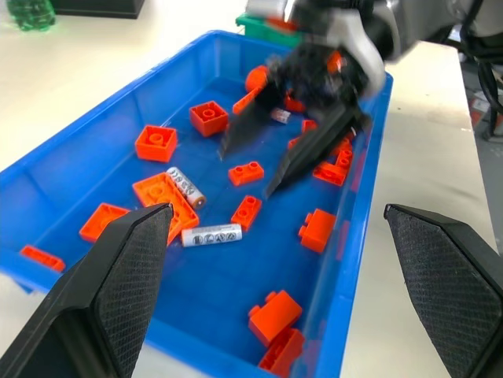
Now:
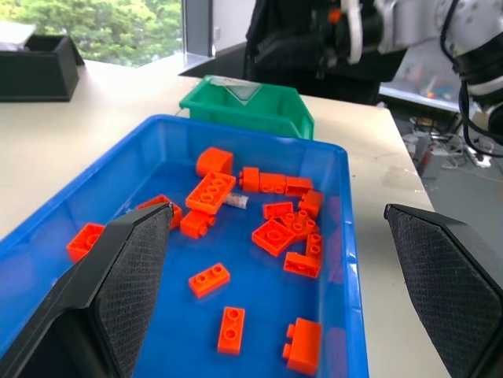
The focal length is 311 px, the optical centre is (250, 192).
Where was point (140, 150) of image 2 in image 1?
[196, 61]
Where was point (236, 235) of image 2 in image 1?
[274, 144]
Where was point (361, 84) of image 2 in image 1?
hidden
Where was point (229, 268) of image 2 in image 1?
[263, 166]
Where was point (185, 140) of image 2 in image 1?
[237, 57]
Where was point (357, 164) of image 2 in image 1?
[405, 98]
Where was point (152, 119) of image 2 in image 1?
[210, 34]
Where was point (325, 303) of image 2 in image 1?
[343, 202]
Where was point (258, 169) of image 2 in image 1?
hidden
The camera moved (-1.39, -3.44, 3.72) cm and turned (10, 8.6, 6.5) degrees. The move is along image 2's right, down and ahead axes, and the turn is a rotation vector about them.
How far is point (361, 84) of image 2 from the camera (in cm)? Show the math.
Same point in image 1: hidden, so can't triangulate
Depth ≈ 77.4 cm
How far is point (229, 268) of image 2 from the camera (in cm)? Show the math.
Same point in image 1: (263, 166)
Lens distortion: small
Corrected for the turn = (263, 166) rotated by (-10, -8.6, -6.5) degrees = (216, 222)
Parallax in y = 222 - 268 = -46 px
Pixels from centre = 222 - 192 = 30 px
Depth = (focal length · move down - pixels from centre · move ahead) / parallax = (311 · (-3.44) - 30 · 3.72) / (-46) = (-1069.84 - 111.6) / (-46) = -1181.44 / (-46) = 25.7 cm
